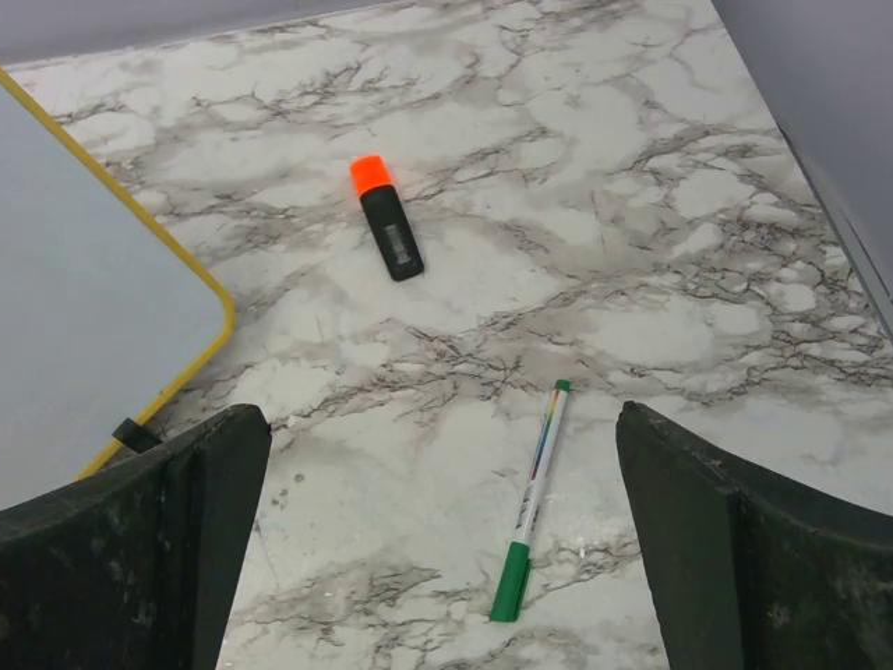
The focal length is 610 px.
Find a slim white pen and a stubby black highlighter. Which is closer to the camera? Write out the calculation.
Slim white pen: pixel (533, 503), depth ≈ 34.0 cm
Stubby black highlighter: pixel (387, 221), depth ≈ 42.5 cm
Compare the depths: 34.0 < 42.5
Answer: slim white pen
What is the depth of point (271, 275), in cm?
43.0
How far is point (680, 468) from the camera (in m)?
0.105
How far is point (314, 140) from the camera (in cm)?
48.8
